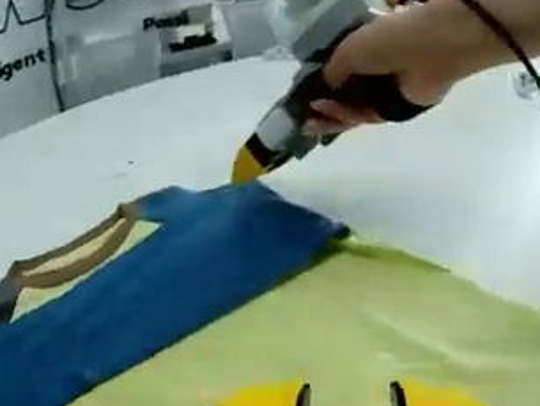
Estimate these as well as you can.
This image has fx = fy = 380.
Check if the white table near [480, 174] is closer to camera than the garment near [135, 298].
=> no
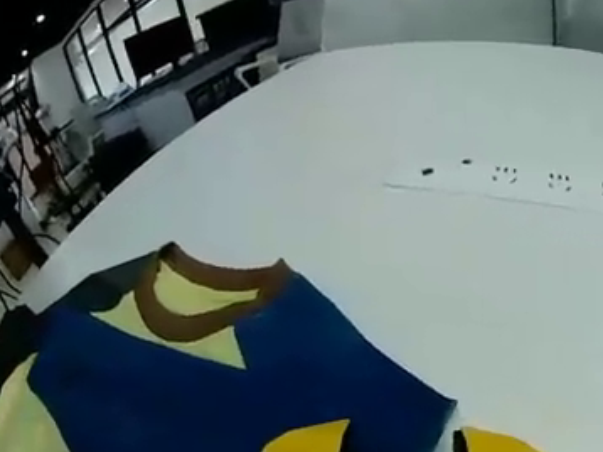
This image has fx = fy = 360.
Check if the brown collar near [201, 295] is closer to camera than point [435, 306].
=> no
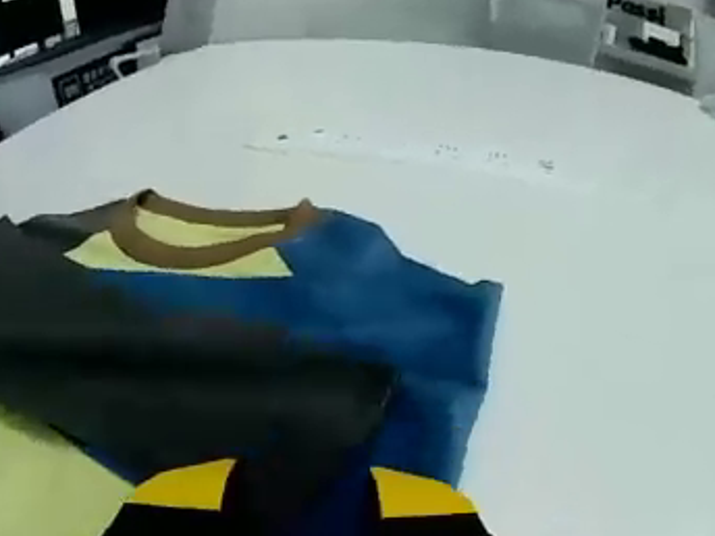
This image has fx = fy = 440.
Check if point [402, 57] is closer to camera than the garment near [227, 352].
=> no
